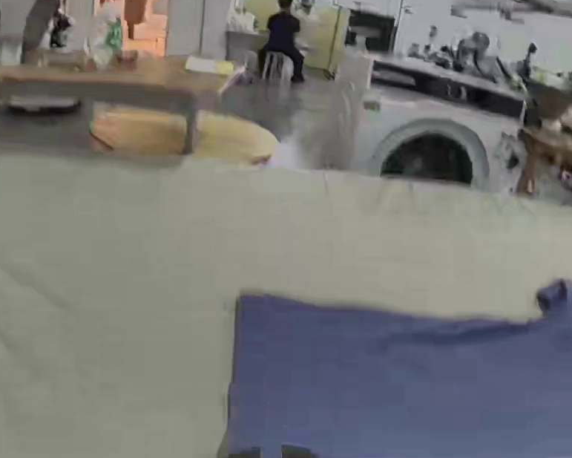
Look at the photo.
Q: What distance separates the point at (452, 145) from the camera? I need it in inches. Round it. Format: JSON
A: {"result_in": 54}
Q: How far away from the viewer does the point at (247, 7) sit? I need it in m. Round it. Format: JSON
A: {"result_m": 6.34}
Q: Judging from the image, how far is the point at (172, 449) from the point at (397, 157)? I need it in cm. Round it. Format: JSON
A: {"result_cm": 126}
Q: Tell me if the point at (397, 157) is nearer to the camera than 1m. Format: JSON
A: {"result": false}
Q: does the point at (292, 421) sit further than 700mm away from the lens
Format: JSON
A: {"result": false}
